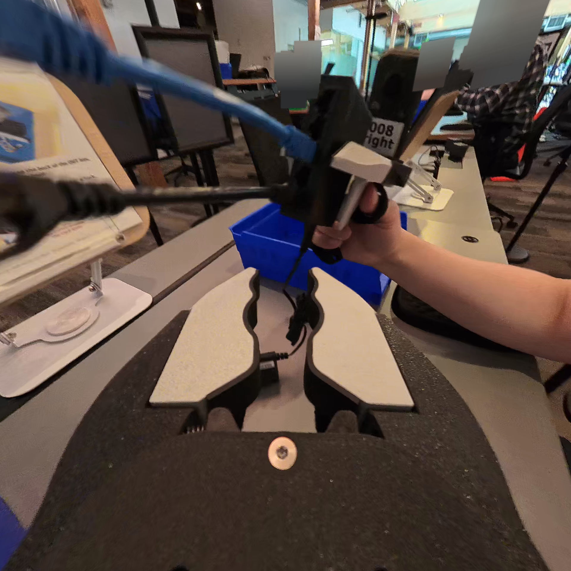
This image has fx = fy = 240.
How far is the spot at pixel (452,111) from me, looking through this camera? Roughly is fine.
=> 194 cm
Let me know the depth of the spot at pixel (36,506). Roughly is fine.
=> 23 cm
is the spot at pixel (307,551) closer than 8.1 cm to the camera
(yes/no)
=> yes
